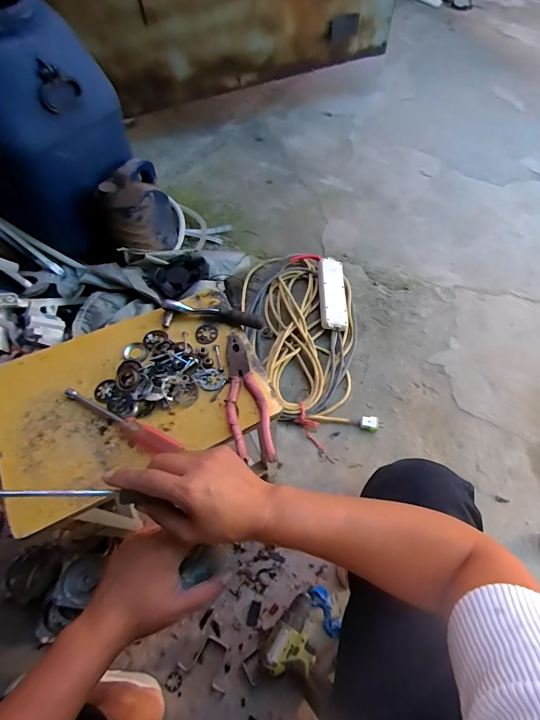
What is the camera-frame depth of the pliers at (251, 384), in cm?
49.8
